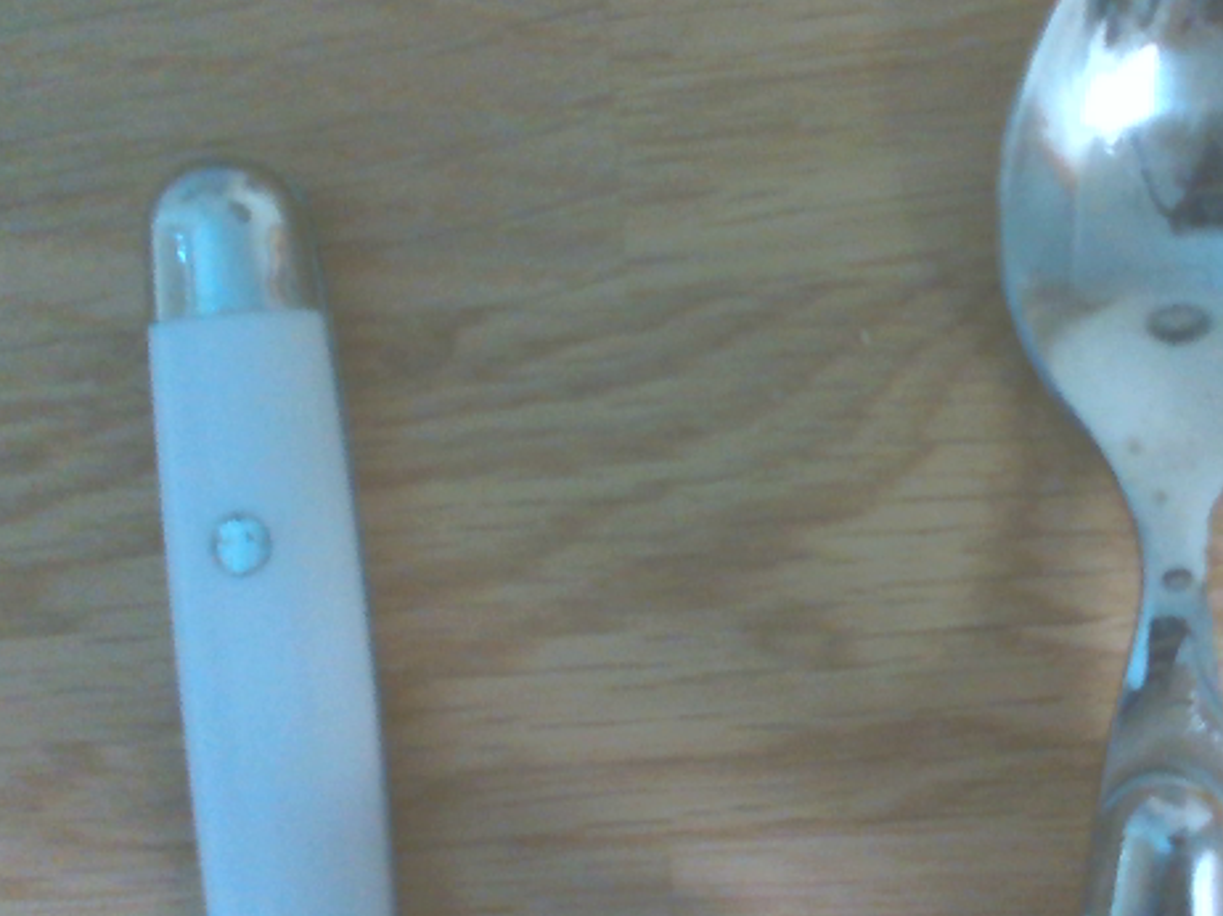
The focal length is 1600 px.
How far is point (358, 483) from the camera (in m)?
0.148
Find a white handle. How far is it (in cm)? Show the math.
Location: (263, 652)
Opposite edges: (172, 621), (364, 599)
Span in pixels = √((364 − 172)² + (621 − 599)²) = 193 px
Physical span ≈ 1.6 cm
Distance from the camera = focal length × physical span / span in pixels = 1600 × 1.6 / 193 = 13.3 cm
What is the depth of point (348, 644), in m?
0.137
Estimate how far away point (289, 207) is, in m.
0.140
